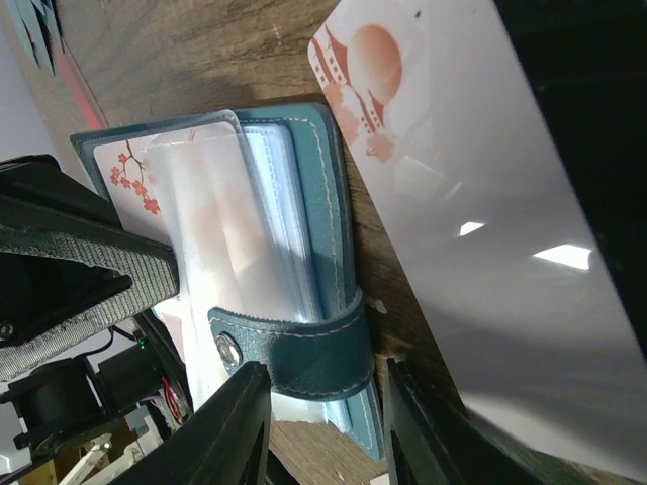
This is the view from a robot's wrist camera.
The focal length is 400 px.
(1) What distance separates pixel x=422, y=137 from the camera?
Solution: About 0.064 m.
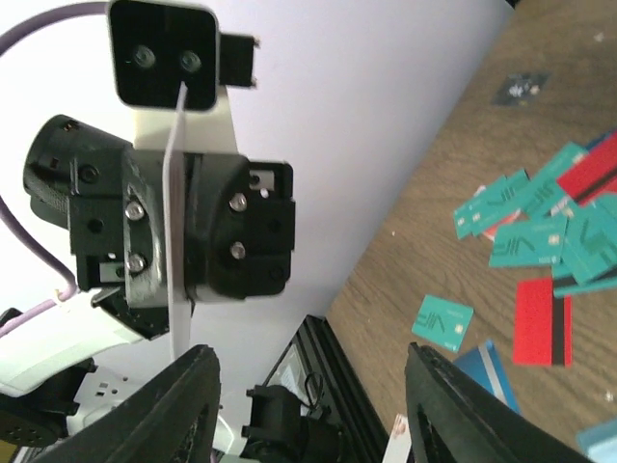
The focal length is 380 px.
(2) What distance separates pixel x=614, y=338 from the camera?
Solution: About 0.298 m.
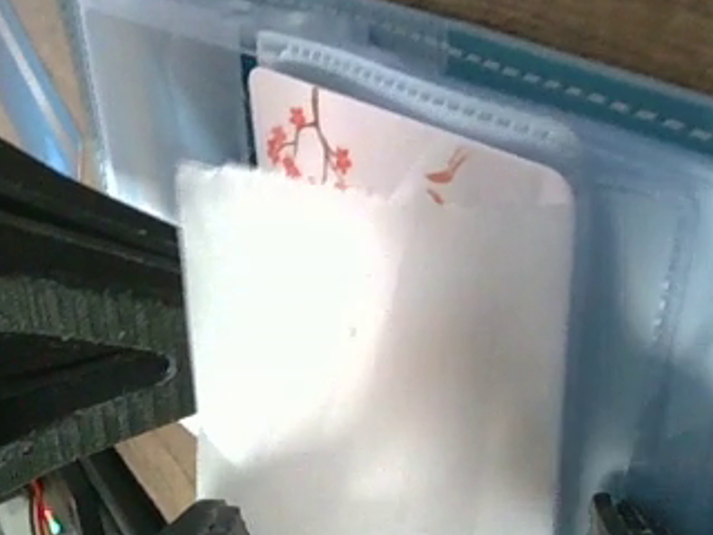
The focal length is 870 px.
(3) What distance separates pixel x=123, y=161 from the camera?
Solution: About 0.174 m.
